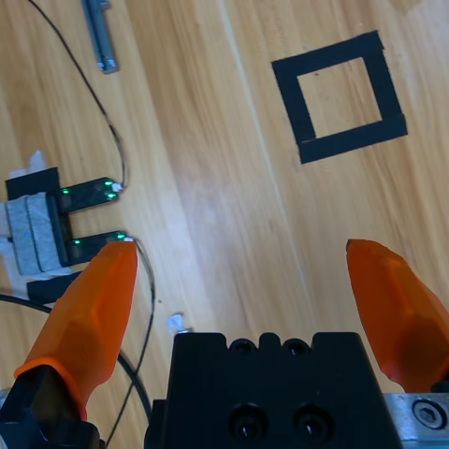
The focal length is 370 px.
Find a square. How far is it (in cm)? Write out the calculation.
Location: (366, 46)
Edges: (287, 114), (391, 82)
Size in pixels = sqrt((391 - 287)^2 + (114 - 82)^2) = 109 px
Actual size ≈ 10.1 cm
Distance from the camera = focal length * actual size / size in pixels = 370 * 10.1 / 109 = 34.3 cm
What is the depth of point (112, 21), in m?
0.357
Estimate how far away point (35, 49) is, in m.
0.362
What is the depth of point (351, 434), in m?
0.062
